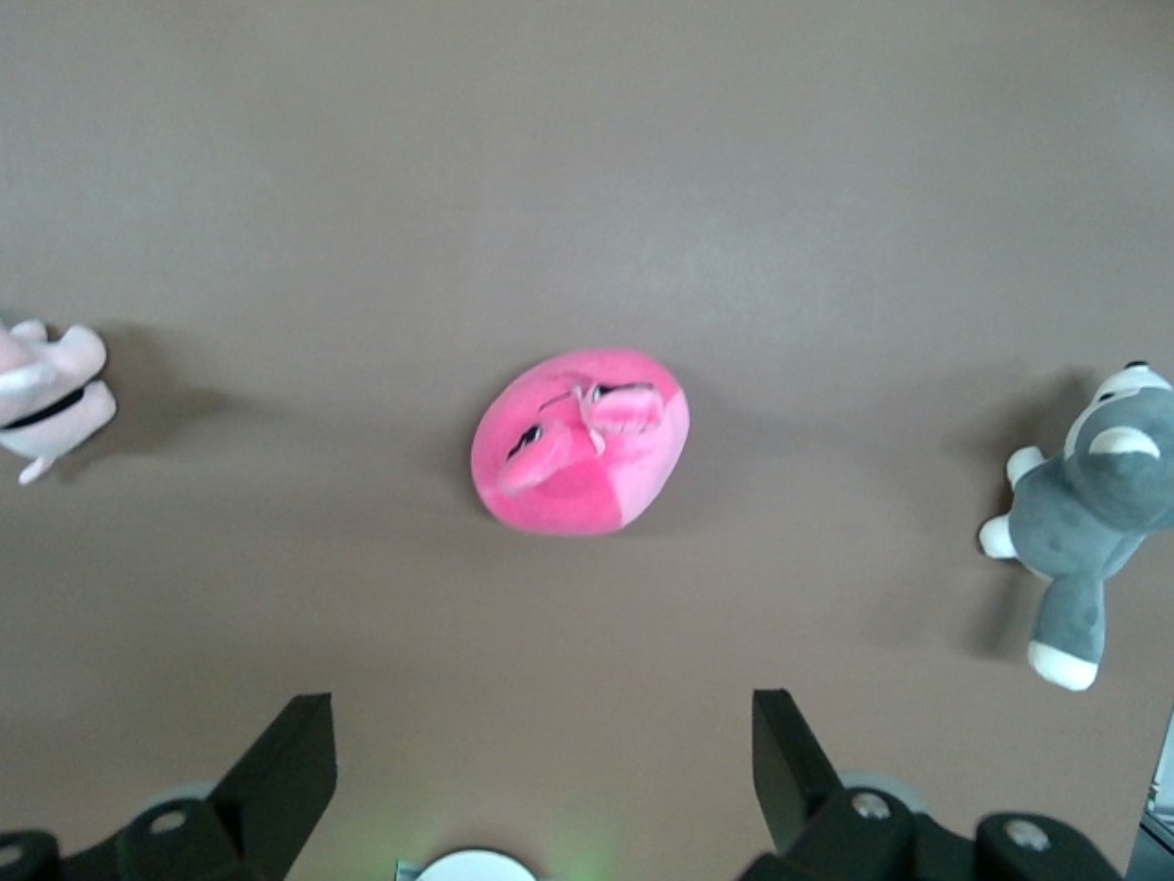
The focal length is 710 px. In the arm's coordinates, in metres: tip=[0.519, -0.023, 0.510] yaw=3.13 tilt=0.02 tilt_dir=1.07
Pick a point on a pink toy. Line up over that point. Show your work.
Pink toy: at (576, 448)
Spot straight below the gripper: (577, 457)
Offset right in the picture ≈ 0.000 m
Offset up in the picture ≈ 0.007 m
Picture right, in the arm's axes = (cos(yaw), sin(yaw)) = (cos(3.13), sin(3.13)) = (-1.000, 0.012)
Picture up, in the arm's axes = (-sin(yaw), cos(yaw)) = (-0.012, -1.000)
Move = offset right × picture right + offset up × picture up = 0.000 × (-1.000, 0.012) + 0.007 × (-0.012, -1.000) = (0.000, -0.007) m
New position = tip + move = (0.519, -0.023) + (0.000, -0.007) = (0.519, -0.030) m
Distance to move = √(0.000² + (-0.007)²) = 0.007 m
Lined up before the move (within 0.02 m)? 0.007 < 0.02, so yes
